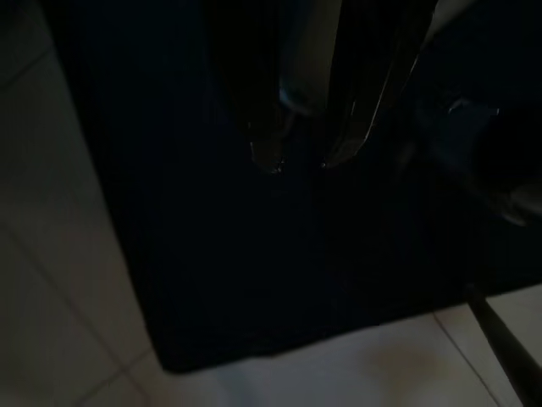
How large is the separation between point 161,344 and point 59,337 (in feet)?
0.89

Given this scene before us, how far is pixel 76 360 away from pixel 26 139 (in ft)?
1.78

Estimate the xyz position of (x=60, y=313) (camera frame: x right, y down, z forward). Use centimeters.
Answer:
(-50.5, 25.0, 80.6)

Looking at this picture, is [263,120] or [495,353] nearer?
[263,120]

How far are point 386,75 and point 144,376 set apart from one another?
89.0cm

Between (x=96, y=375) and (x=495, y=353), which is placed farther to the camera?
(x=96, y=375)

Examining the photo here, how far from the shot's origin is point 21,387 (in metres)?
0.84

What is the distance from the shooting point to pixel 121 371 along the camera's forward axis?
796 millimetres

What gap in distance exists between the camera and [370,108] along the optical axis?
7.4cm

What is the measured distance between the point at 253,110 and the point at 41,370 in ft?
3.38

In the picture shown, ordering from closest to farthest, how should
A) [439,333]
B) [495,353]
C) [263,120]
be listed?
1. [263,120]
2. [495,353]
3. [439,333]

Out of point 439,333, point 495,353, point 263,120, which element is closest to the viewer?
point 263,120

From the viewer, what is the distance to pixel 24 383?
2.736 ft

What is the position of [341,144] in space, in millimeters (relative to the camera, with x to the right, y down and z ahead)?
(18, -16, 84)

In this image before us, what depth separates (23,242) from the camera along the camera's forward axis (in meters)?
0.81

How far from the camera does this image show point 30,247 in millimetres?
804

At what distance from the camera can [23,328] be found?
2.694ft

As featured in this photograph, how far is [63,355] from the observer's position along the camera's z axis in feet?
2.68

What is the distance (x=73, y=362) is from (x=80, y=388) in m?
0.07

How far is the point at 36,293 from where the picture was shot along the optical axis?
0.81 m

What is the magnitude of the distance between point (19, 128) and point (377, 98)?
0.96m

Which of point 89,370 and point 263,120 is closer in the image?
point 263,120

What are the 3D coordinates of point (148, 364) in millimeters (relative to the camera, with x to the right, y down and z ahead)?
(-282, 359, 777)
